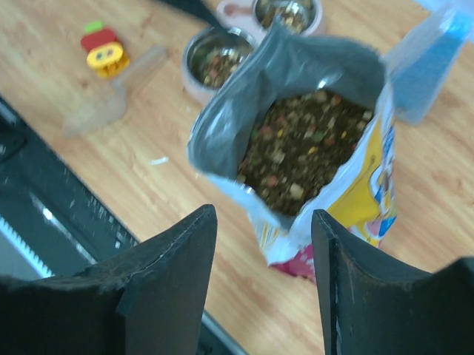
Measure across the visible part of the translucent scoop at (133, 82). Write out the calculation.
Real size ~ 22.1 cm
Edge pixels: (74, 135), (166, 54)
Size in pixels = sqrt((166 - 74)**2 + (135 - 54)**2) = 123 px
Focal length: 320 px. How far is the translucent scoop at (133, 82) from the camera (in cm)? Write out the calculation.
Depth = focal length * real size / size in pixels = 320 * 22.1 / 123 = 57.5 cm
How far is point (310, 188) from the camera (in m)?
0.408
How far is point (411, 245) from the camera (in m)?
0.520
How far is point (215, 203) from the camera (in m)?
0.528
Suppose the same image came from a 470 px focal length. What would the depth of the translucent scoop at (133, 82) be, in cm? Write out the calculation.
Depth = focal length * real size / size in pixels = 470 * 22.1 / 123 = 84.4 cm
